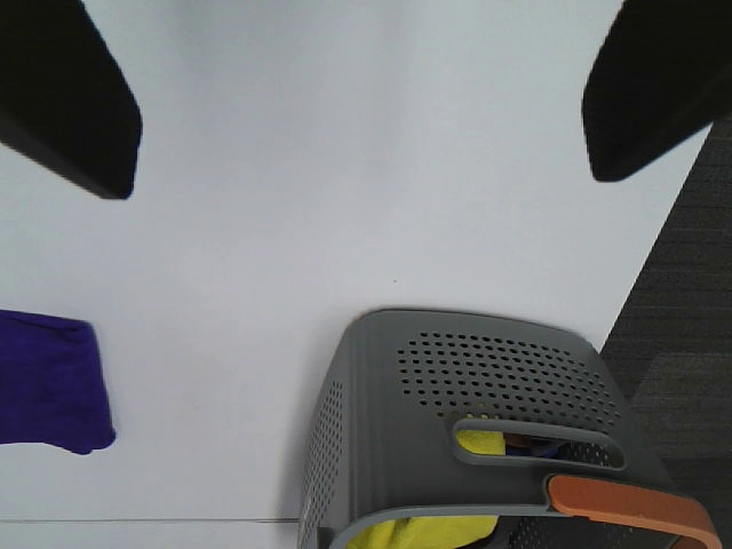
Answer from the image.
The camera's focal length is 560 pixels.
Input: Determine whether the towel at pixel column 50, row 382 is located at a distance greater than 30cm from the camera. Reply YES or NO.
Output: YES.
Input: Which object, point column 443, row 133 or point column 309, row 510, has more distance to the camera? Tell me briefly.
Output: Probably point column 309, row 510.
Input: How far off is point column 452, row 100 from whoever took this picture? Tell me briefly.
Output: Looks like 33.9cm.
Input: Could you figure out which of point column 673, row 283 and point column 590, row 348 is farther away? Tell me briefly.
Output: Point column 673, row 283, I'd say.
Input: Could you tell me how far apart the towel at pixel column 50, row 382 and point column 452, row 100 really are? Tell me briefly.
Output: Best guess: 37.9cm.
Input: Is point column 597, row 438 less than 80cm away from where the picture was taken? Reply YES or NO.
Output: YES.
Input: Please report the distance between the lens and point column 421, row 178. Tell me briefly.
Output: Maybe 37.1cm.
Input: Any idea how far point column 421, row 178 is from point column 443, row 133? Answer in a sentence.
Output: It's about 3.3cm.
